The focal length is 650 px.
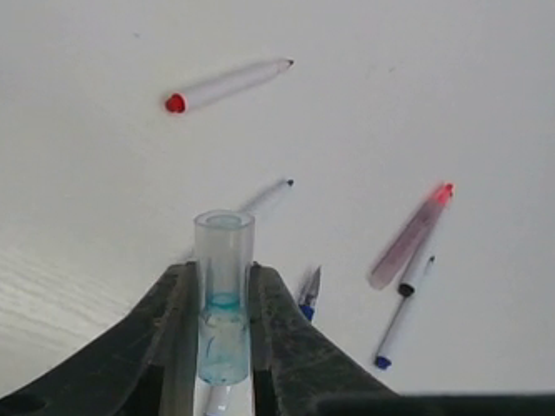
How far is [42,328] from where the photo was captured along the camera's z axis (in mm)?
264

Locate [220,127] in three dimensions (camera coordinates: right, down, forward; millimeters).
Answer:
(-29, -41, 332)

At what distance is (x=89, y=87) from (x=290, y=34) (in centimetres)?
13.1

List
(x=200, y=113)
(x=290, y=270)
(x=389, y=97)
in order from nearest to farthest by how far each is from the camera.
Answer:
(x=200, y=113) → (x=290, y=270) → (x=389, y=97)

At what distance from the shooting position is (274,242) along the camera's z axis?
35.1cm

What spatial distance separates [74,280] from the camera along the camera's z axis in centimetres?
27.5

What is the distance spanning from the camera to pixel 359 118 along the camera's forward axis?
0.40 m

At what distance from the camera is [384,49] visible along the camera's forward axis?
42.3cm

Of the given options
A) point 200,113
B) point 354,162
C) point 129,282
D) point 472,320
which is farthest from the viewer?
point 472,320

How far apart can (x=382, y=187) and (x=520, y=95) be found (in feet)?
0.65

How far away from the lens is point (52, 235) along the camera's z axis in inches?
10.61

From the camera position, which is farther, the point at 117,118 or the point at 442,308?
the point at 442,308

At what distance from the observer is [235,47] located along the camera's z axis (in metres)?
0.34

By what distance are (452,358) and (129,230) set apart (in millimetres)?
263

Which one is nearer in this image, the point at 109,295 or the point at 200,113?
the point at 109,295

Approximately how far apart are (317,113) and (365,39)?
0.07 metres

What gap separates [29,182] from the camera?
264 mm

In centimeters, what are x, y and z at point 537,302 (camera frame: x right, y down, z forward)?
(21.0, 7.6, 53.5)

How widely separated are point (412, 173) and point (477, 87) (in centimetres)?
10.9

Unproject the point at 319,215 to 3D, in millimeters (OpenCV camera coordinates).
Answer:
(23, 4, 374)

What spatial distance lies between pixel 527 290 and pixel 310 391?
0.49 metres

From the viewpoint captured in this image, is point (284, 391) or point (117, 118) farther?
point (117, 118)

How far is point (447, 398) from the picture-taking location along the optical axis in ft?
0.11
